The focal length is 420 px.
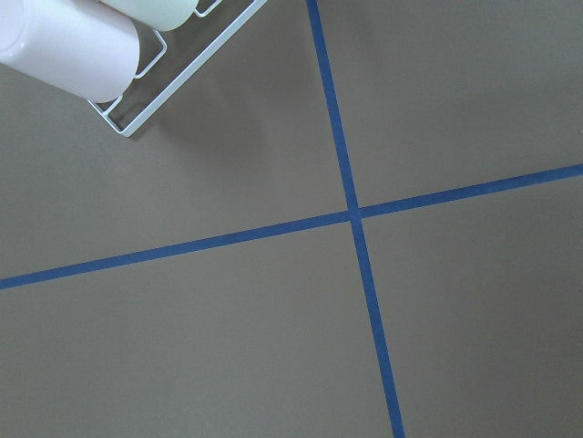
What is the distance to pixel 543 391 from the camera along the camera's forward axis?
0.355 metres

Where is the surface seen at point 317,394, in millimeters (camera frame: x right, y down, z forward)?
(23, 155, 379)

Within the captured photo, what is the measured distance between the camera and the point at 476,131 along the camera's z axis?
372mm

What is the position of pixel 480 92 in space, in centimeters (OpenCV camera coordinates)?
(16.6, -11.3, 37.3)

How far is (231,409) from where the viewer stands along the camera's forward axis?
0.388 m

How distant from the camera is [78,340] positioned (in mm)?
411

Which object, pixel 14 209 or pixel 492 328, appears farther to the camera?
pixel 14 209

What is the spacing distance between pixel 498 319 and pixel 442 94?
0.202m

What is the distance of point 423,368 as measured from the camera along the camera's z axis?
1.208 ft

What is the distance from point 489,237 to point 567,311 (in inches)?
3.43

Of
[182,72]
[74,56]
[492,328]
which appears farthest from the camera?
[182,72]

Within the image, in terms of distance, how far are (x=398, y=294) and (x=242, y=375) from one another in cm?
15.9

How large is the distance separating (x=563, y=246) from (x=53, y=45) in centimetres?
41.4

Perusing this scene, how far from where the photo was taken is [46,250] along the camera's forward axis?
1.376 ft

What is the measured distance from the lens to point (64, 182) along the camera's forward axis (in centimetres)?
42.0

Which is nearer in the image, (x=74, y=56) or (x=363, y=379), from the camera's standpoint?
(x=74, y=56)

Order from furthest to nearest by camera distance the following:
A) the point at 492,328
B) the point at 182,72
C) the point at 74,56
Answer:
the point at 182,72, the point at 492,328, the point at 74,56

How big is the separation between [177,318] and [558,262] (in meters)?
0.341

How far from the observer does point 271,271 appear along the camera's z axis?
390mm

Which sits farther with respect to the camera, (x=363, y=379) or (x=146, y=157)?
(x=146, y=157)

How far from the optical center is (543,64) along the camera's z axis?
14.45 inches

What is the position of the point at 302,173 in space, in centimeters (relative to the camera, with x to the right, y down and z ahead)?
(1.0, -4.4, 39.0)

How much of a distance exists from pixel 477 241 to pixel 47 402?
1.418ft
